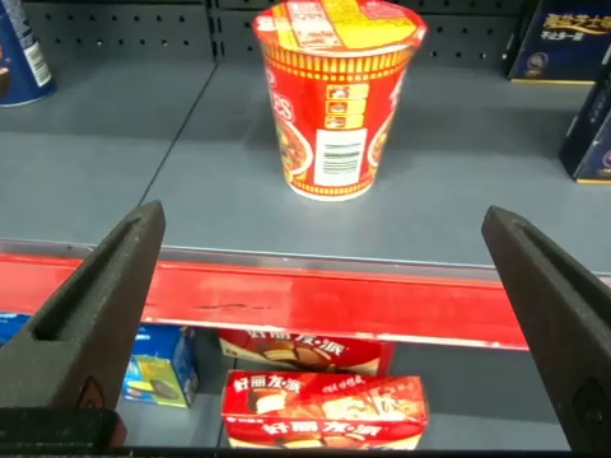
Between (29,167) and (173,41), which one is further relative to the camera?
(173,41)

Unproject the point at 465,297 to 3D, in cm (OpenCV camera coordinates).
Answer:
(9.0, 3.8, 23.8)

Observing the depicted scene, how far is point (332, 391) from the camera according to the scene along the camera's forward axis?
490 millimetres

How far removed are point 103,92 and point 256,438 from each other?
41.2cm

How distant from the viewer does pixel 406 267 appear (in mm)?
241

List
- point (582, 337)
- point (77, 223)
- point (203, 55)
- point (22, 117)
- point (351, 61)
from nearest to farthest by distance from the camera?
point (582, 337) < point (351, 61) < point (77, 223) < point (22, 117) < point (203, 55)

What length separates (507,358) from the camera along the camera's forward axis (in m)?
0.627

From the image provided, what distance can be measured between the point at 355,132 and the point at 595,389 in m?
0.192

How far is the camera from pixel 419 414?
1.575 feet

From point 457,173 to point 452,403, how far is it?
0.401 m

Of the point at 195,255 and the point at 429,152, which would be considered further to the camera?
the point at 429,152

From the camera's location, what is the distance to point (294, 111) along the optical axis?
0.800 feet

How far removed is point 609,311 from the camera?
0.086 meters

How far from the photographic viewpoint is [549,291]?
0.093 meters

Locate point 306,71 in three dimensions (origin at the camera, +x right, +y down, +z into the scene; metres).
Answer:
(0.000, -0.083, 0.221)

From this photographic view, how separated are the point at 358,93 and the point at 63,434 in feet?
0.684

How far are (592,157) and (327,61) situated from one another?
19.9 cm

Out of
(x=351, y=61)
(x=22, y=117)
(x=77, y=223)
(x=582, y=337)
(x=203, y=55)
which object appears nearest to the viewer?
(x=582, y=337)

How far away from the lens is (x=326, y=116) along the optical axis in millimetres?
239

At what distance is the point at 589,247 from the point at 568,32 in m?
0.270

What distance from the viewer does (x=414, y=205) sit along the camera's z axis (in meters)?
0.281

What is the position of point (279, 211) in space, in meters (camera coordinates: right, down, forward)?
(-0.017, -0.011, 0.277)

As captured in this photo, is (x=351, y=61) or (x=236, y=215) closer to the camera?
(x=351, y=61)
